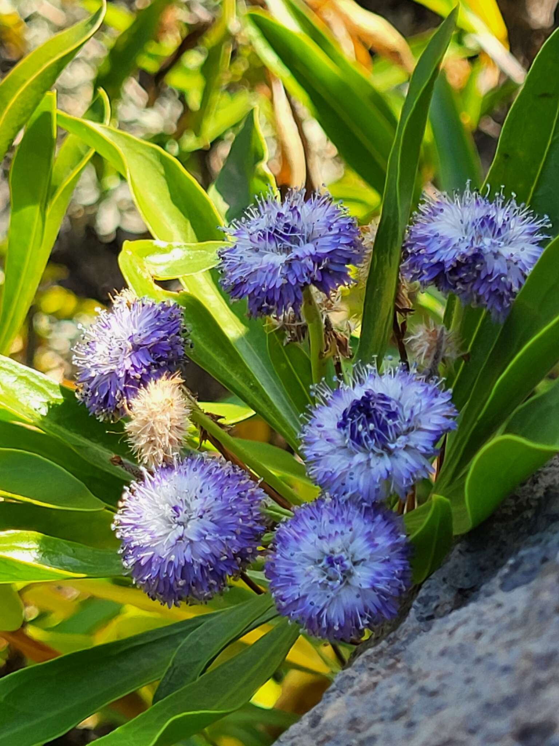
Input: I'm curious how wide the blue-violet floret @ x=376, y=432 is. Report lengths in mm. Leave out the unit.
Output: 19
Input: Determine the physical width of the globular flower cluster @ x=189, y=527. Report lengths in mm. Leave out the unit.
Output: 19
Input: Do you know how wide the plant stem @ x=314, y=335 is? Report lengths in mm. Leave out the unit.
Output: 2
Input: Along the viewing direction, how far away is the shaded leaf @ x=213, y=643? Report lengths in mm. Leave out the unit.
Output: 149
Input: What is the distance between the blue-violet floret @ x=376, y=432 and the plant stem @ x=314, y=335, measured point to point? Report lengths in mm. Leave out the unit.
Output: 25
